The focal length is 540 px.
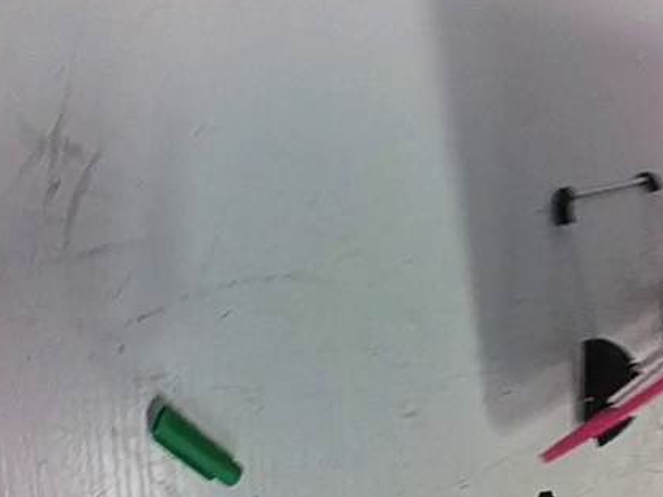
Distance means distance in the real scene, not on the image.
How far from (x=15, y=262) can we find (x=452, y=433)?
224 mm

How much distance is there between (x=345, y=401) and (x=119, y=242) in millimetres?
122

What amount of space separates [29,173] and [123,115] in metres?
0.042

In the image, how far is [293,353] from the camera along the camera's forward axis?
0.228 metres

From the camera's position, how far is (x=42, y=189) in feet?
0.588

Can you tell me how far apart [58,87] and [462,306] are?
219 mm

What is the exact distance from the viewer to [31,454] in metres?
0.170

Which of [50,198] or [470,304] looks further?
[470,304]

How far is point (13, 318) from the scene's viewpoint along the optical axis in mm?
172

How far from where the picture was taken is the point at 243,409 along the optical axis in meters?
0.216

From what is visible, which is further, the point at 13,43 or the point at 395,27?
the point at 395,27

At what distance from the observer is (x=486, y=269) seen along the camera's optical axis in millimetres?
291

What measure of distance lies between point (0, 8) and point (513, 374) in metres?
0.315

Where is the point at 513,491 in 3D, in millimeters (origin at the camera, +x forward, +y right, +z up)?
(299, 110, -150)

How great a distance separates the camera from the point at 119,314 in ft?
0.631

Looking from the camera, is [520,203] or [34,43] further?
[520,203]

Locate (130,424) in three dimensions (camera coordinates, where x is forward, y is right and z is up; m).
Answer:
(0.191, -0.078, -0.066)

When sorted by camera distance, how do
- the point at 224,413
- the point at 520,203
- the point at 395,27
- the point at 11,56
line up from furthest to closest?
1. the point at 520,203
2. the point at 395,27
3. the point at 224,413
4. the point at 11,56

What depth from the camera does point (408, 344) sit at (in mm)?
261

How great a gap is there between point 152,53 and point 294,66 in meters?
0.065

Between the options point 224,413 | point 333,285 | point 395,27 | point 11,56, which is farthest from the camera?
point 395,27

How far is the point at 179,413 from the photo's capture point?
7.92 inches

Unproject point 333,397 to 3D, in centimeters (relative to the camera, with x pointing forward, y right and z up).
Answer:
(23.8, 0.0, -6.6)
